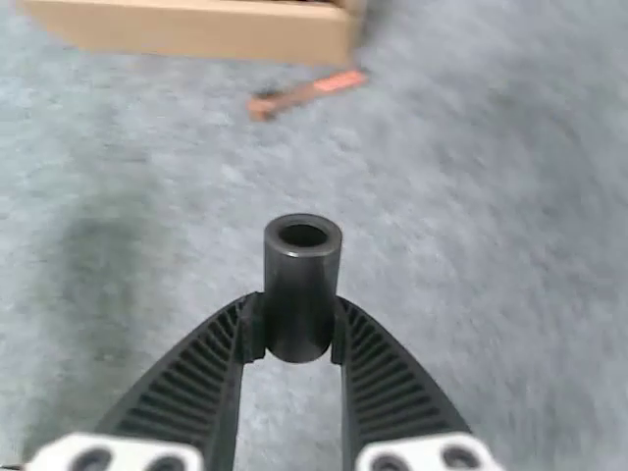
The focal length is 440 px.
In this photo, does the bolt at (x=309, y=90) lie less than 500 mm from the point the shot was taken from? True or false? -> true
From where this photo was taken, how far away is the box at (x=197, y=29) (millimetres)? Just the number. -> 249
What is the depth value of the black sleeve at (x=301, y=280) (millimetres)? Just the number. -> 109
In this picture, how far from the camera is the spot at (x=510, y=444) (millimetres)? Just the number. -> 271
Next: the spot at (x=189, y=304) or the spot at (x=321, y=227), which is closer to the camera? -> spot at (x=321, y=227)
Tell me the distance between the camera and the spot at (x=589, y=108). Report lengths in millimetres. Just the number. -> 269
Let me know the depth of the spot at (x=558, y=34). Report lengths in millimetres. Just the number. -> 271
